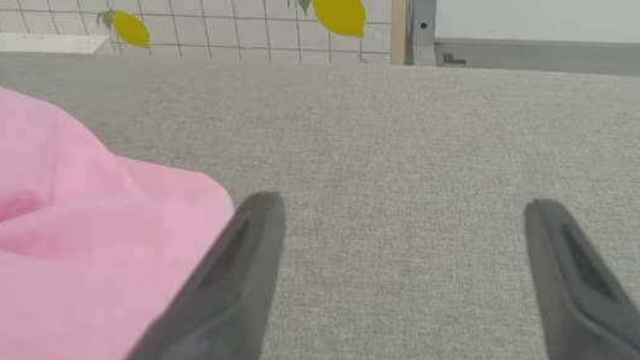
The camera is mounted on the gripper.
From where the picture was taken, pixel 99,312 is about 0.21 meters away.
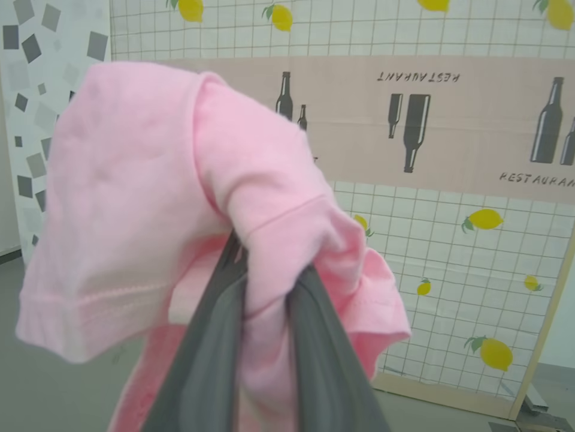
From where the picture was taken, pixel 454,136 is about 0.70 meters away.
